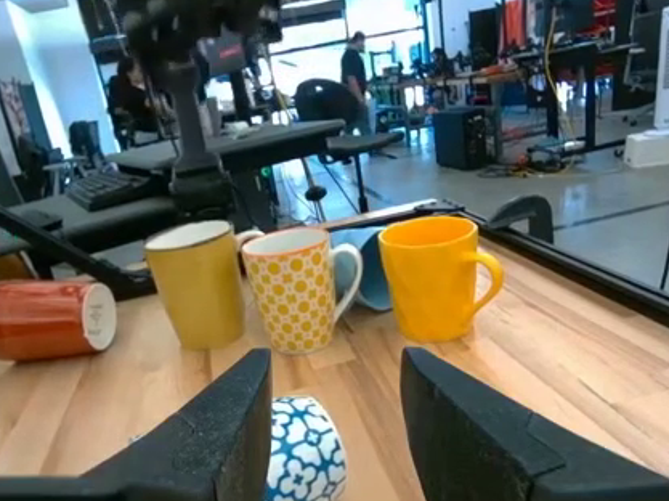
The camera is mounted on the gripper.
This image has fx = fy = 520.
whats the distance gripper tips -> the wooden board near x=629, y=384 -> About 14.1 in
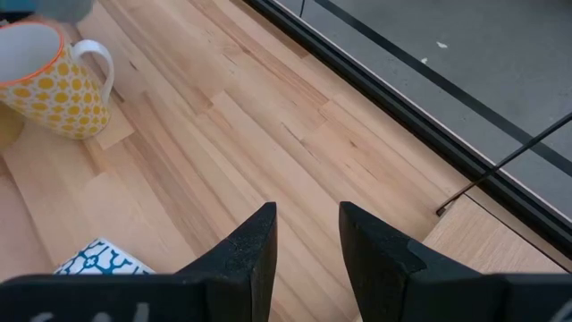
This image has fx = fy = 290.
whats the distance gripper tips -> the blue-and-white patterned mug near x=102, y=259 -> About 7.5 in
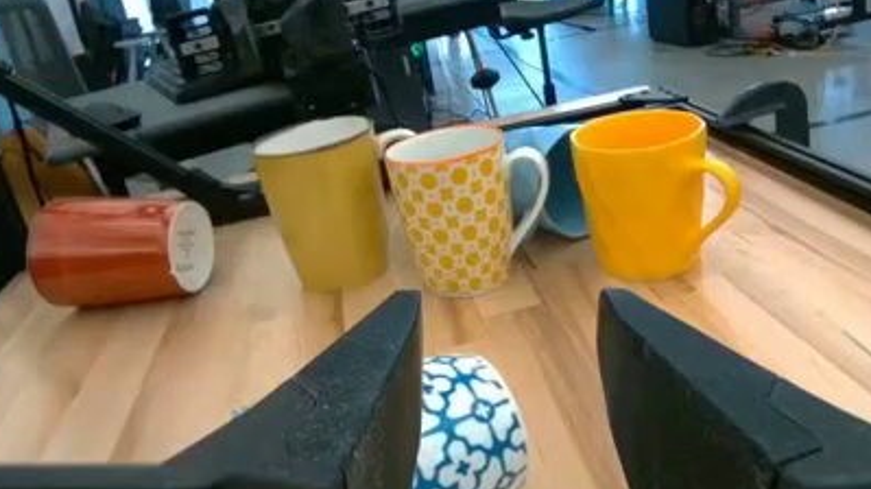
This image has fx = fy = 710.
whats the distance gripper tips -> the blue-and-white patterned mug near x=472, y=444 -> About 7.3 in
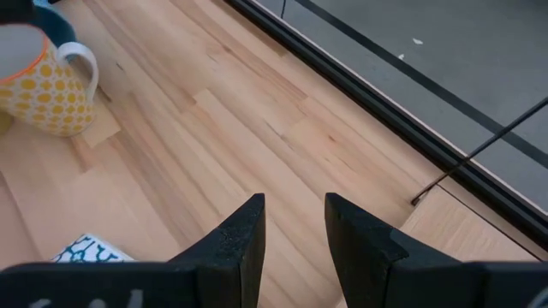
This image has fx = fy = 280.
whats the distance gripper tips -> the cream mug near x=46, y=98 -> About 12.1 in
